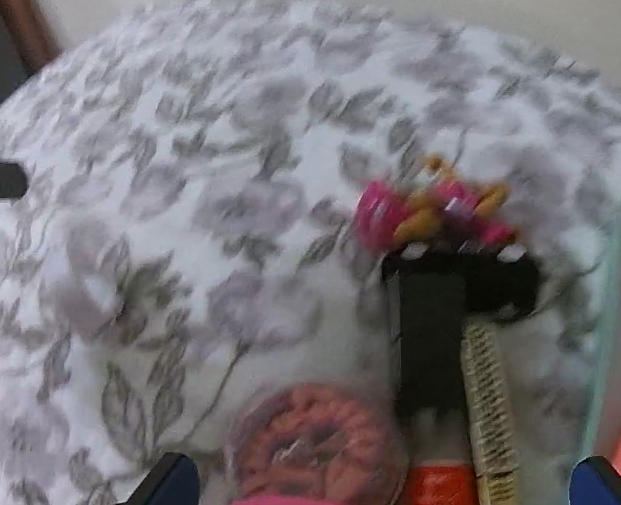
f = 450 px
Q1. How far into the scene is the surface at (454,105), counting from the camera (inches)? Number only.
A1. 11.8

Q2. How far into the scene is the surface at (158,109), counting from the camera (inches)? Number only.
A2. 15.1

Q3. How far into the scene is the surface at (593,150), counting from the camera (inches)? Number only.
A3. 9.9

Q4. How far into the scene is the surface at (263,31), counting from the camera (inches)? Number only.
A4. 17.5

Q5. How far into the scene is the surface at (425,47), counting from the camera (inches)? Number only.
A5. 14.1

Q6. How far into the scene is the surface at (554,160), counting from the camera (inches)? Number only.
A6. 9.8

